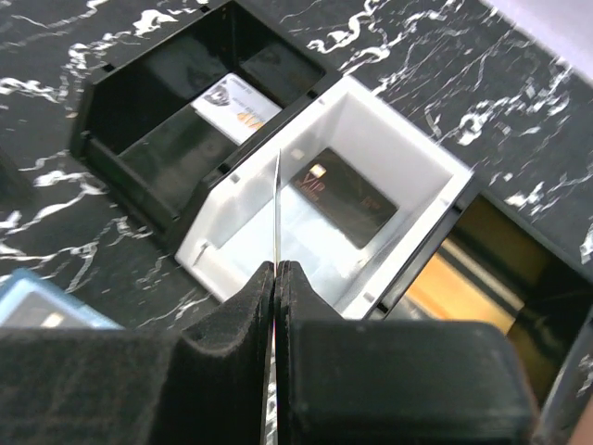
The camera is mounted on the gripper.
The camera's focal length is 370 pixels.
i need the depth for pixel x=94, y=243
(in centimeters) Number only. 28
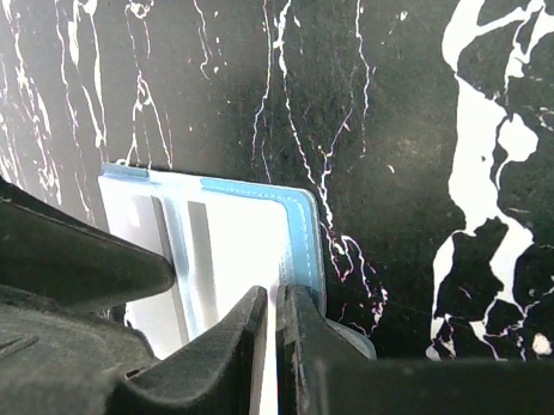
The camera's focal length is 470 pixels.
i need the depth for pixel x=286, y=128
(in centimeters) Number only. 14
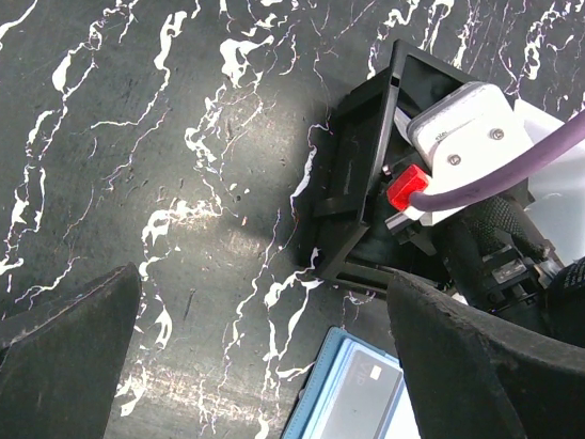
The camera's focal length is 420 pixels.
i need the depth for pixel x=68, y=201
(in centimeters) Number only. 28
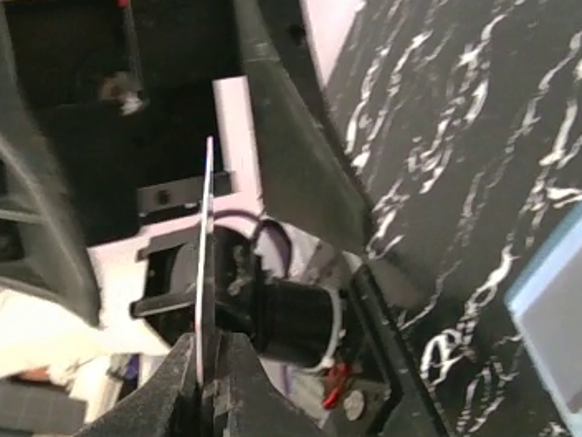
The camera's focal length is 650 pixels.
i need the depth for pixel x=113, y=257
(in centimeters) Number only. 45
